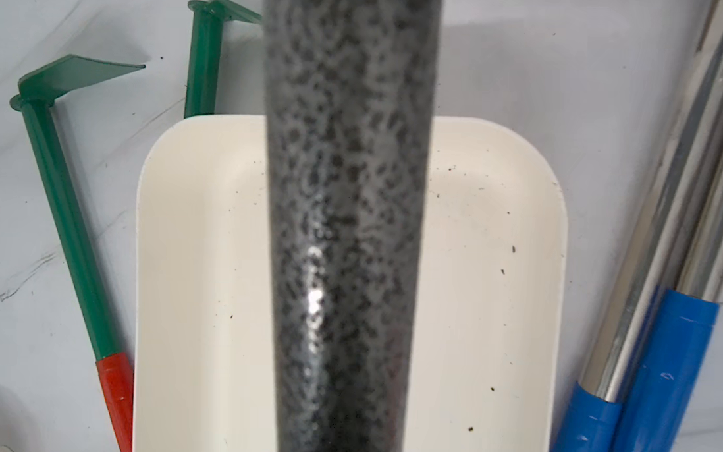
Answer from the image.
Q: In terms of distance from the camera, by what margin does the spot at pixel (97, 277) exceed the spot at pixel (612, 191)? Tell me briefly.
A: Just about 4in.
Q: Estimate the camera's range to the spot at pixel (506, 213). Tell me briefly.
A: The depth is 11in.
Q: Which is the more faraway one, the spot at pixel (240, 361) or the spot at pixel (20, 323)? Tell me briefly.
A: The spot at pixel (20, 323) is farther.
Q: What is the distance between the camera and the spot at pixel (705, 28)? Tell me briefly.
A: Its depth is about 9in.
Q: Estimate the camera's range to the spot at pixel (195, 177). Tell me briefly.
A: Approximately 12in.
